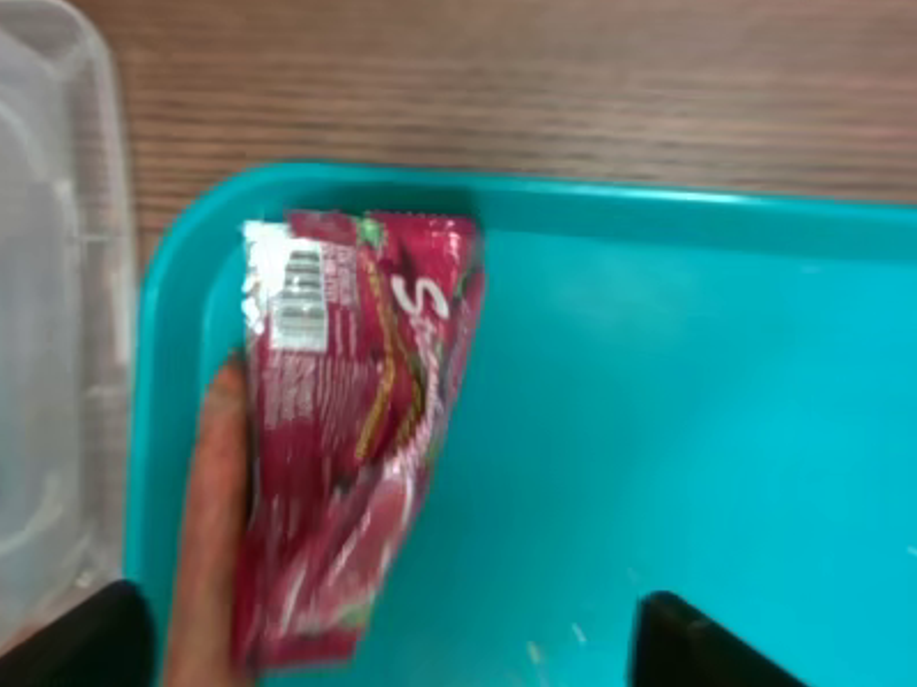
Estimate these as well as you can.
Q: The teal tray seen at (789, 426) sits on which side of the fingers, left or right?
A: Relative to the gripper, the teal tray seen at (789, 426) is on the right.
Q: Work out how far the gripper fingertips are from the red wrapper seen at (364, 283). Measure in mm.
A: The straight-line distance between the gripper tips and the red wrapper seen at (364, 283) is 120 millimetres.
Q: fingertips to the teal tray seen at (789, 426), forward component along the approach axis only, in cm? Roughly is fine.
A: The teal tray seen at (789, 426) lies ahead of the gripper tips, along the gripper axis, by 11 centimetres.
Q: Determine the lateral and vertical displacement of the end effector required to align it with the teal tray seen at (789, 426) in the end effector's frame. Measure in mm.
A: To center the teal tray seen at (789, 426) on the tool axis, the gripper moves 113 millimetres right and 38 millimetres down.
